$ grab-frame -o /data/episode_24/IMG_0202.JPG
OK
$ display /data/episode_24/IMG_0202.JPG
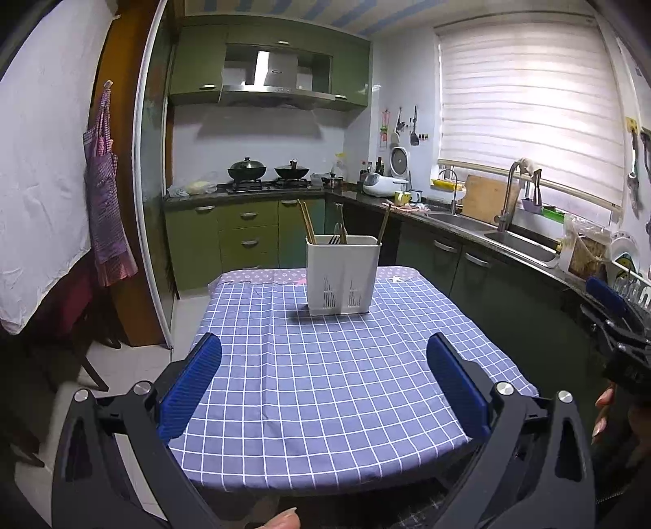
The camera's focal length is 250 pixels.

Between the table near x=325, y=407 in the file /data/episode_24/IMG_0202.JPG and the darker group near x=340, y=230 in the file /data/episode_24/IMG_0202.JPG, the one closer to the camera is the table.
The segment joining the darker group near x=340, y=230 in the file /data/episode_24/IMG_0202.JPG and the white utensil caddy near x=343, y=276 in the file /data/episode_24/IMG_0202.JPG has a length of 0.096 metres.
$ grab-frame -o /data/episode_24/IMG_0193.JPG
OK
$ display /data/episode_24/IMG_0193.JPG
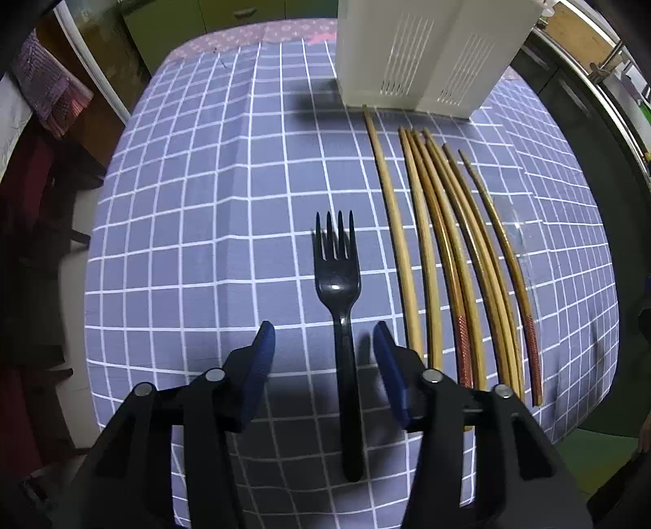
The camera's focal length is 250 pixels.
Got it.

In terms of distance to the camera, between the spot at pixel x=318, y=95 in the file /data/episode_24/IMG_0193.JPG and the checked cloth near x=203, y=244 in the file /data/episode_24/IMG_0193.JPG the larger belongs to the spot at pixel x=318, y=95 in the file /data/episode_24/IMG_0193.JPG.
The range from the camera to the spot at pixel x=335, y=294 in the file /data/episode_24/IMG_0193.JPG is 0.149 metres.
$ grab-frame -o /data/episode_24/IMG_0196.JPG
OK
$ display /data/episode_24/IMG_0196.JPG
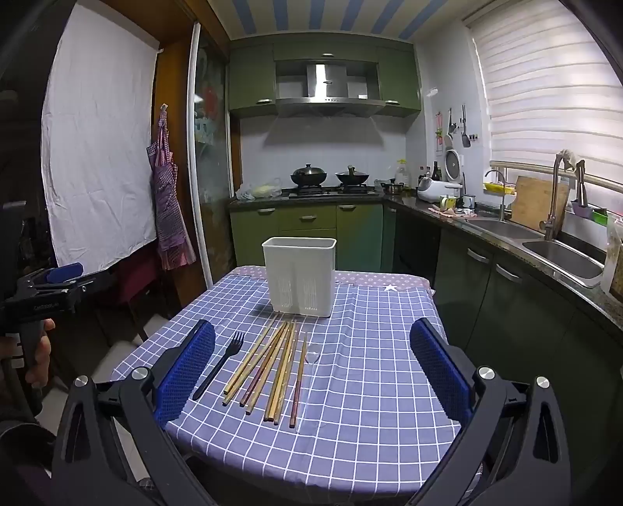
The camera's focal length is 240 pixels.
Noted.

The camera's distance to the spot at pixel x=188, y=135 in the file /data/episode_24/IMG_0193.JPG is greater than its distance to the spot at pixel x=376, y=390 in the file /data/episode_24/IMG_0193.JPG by 0.039 metres.
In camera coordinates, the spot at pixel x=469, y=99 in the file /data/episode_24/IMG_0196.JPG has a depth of 1.177 metres.
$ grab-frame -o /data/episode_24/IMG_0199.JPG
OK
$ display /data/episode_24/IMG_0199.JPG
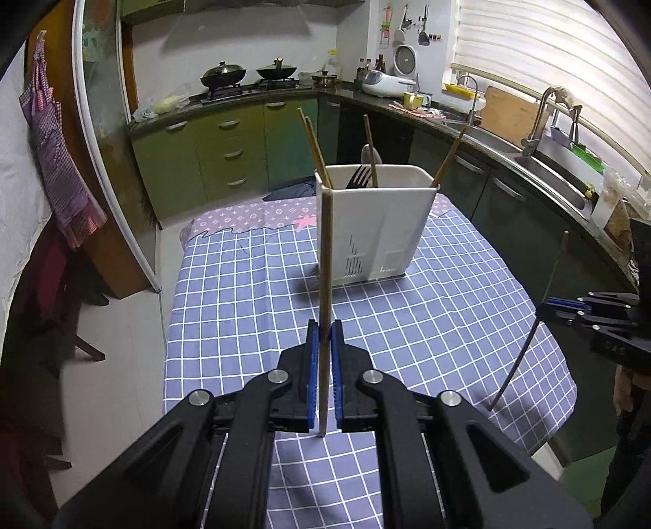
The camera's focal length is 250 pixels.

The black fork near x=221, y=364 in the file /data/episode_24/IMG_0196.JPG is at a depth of 0.369 metres.
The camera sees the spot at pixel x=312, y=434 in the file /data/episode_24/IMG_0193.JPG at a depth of 0.131 metres.
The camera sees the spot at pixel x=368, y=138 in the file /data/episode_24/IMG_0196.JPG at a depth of 2.203 metres.
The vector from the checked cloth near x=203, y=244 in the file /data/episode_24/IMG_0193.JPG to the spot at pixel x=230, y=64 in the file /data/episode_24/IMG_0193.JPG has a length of 0.230 metres.
